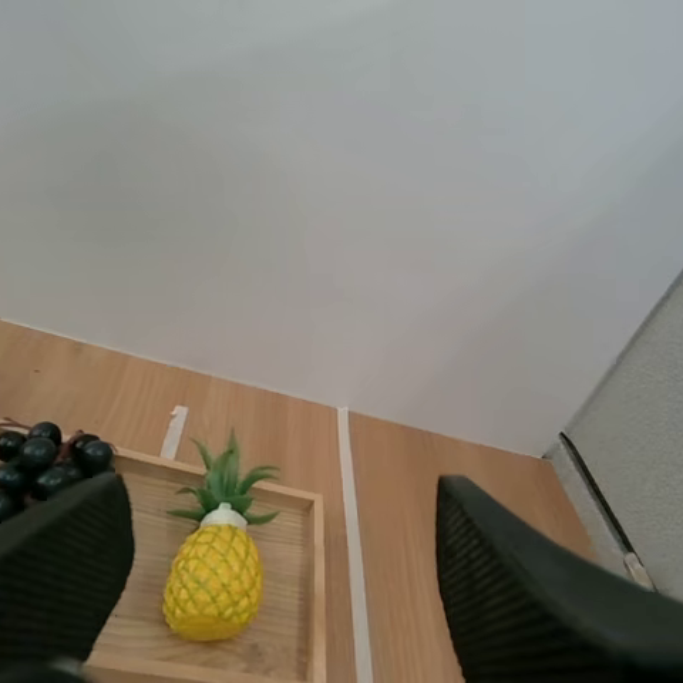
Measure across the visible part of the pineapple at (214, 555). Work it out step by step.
True span: about 12.6 cm
Endpoints: (199, 639), (236, 443)
Span in pixels = sqrt((236 - 199)^2 + (639 - 443)^2) = 199 px
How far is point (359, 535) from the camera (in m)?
0.467
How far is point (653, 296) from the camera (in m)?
0.565
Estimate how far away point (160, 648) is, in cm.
33.2
